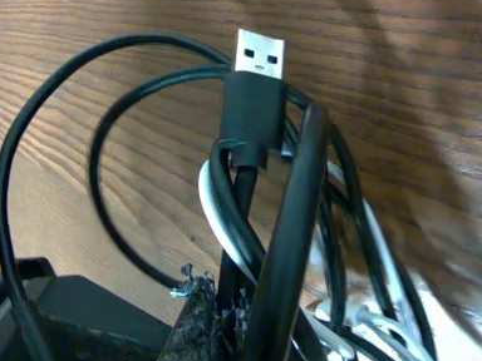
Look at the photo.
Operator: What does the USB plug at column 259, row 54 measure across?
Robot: roughly 1.7 cm
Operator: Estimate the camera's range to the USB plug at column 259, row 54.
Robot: roughly 12.0 cm
